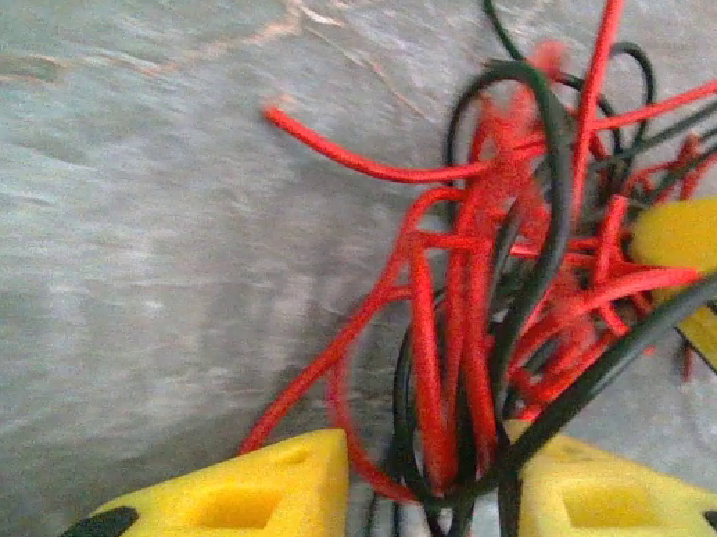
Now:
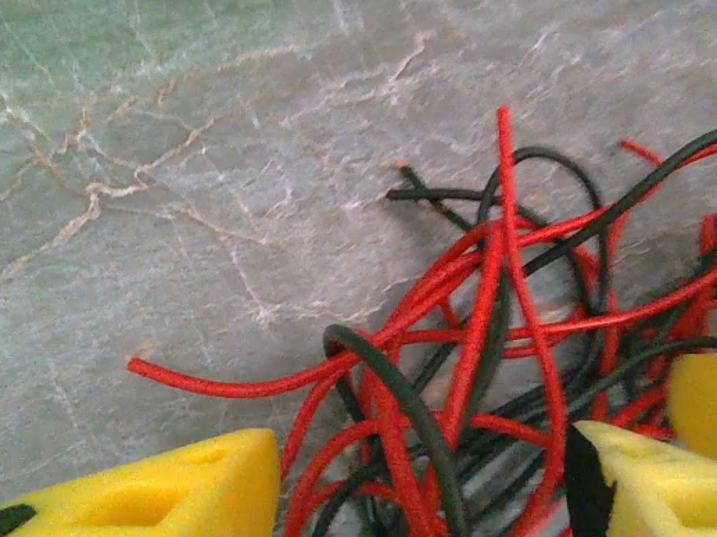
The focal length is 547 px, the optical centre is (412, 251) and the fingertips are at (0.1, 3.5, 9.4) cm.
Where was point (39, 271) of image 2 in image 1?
[236, 64]
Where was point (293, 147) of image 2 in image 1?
[456, 47]
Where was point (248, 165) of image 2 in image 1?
[422, 44]
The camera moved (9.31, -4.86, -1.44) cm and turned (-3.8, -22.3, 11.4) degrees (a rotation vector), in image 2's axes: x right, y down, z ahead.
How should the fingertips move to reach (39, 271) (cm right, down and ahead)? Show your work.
In image 1: (236, 64)
Lens distortion: small
Corrected for the turn = (236, 64) rotated by (3.8, 22.3, -11.4) degrees = (416, 51)
Disparity in x = 416 - 39 = 377 px
Pixels from centre = 416 - 412 = 4 px
Depth = (focal length * move right - pixels from centre * move ahead) / disparity = (547 * 9.31 - 4 * (-1.44)) / 377 = (5092.57 - (-5.76)) / 377 = 5098.33 / 377 = 13.5 cm
Right of the camera = (x - centre x) * depth / focal length = (39 - 412) * 13.5 / 547 = -9.2 cm
Down from the camera = (y - centre y) * depth / focal length = (271 - 251) * 13.5 / 547 = 0.5 cm
Offset = (right, down, depth) - fingertips = (-9.2, 0.5, 13.5) - (0.1, 3.5, 9.4) = (-9.3, -3.0, 4.1) cm
If I closed now, would that point be between the fingertips? no
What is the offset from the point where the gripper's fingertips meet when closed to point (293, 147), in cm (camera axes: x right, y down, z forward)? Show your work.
In image 1: (456, 47)
Lens distortion: small
Corrected for the turn = (456, 47) rotated by (3.8, 22.3, -11.4) degrees = (639, -47)
Disparity in x = 639 - 293 = 346 px
Pixels from centre = 639 - 412 = 227 px
Depth = (focal length * move right - pixels from centre * move ahead) / disparity = (547 * 9.31 - 227 * (-1.44)) / 346 = (5092.57 - (-326.88)) / 346 = 5419.45 / 346 = 15.7 cm
Right of the camera = (x - centre x) * depth / focal length = (293 - 412) * 15.7 / 547 = -3.4 cm
Down from the camera = (y - centre y) * depth / focal length = (147 - 251) * 15.7 / 547 = -3.0 cm
Offset = (right, down, depth) - fingertips = (-3.4, -3.0, 15.7) - (0.1, 3.5, 9.4) = (-3.5, -6.5, 6.3) cm
If I closed now, would that point be between the fingertips? no
